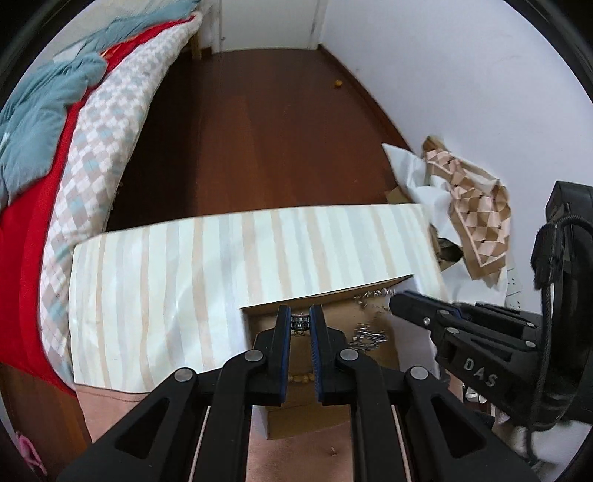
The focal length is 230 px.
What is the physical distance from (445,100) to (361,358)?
1.040 m

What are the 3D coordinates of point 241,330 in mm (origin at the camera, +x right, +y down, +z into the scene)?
(-62, 86, 236)

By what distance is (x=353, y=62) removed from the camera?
44.91 inches

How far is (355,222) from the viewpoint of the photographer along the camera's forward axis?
12.06 inches

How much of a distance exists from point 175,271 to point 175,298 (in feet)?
0.108

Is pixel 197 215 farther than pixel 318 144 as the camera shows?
No

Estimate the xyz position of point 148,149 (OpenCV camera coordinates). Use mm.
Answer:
(-711, -484, 828)

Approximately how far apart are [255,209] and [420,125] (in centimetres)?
84.9

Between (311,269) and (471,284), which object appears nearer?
(311,269)

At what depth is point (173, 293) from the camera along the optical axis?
0.235 meters

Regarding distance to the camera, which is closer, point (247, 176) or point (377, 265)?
point (377, 265)

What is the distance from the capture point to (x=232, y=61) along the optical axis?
122.8 centimetres

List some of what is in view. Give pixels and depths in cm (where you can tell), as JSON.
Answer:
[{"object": "patterned scarf", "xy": [474, 200], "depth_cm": 57.3}, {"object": "silver beaded bracelet", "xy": [299, 323]}, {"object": "open cardboard box", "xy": [301, 396], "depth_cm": 21.7}, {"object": "pink cover", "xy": [122, 412]}, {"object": "striped cloth", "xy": [222, 260], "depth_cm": 25.9}]

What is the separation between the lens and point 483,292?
1.892 feet

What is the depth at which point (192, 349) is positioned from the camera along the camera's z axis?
0.218m

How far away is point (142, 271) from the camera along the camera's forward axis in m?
0.238

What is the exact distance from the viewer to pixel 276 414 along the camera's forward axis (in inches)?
7.72

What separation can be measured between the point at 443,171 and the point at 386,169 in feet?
1.153
